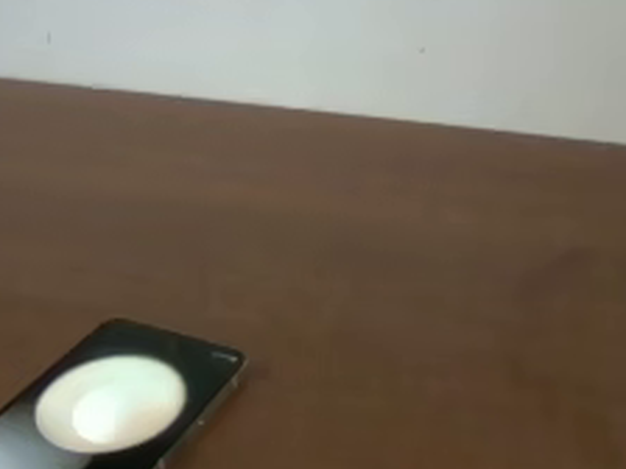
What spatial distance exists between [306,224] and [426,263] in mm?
74

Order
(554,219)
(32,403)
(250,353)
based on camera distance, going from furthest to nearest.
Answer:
(554,219), (250,353), (32,403)

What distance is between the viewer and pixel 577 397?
14.71 inches

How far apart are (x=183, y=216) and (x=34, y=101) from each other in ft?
0.652

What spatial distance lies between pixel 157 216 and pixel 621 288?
25.2 cm

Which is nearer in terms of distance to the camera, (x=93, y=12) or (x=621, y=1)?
(x=621, y=1)

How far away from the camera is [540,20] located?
1.879 ft

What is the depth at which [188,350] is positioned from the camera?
395 millimetres

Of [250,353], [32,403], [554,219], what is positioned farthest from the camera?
[554,219]

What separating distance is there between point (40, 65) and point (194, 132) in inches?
5.80

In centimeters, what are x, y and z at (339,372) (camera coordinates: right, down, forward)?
(1.3, 5.9, 39.3)

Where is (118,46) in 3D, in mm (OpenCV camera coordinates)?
(-132, -131, 656)

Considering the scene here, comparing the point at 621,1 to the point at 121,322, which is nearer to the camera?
the point at 121,322

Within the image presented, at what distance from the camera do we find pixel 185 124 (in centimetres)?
62.1

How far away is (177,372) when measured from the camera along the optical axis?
0.382m

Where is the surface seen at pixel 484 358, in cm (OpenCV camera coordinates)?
(7.7, 5.5, 39.8)

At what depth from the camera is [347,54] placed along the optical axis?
61.8 cm

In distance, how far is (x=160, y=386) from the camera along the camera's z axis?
0.376 m

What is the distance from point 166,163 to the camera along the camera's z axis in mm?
570

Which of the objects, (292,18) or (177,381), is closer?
(177,381)

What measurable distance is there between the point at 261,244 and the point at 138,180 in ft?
0.347

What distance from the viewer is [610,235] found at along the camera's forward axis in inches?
19.37

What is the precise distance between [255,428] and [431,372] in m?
0.080
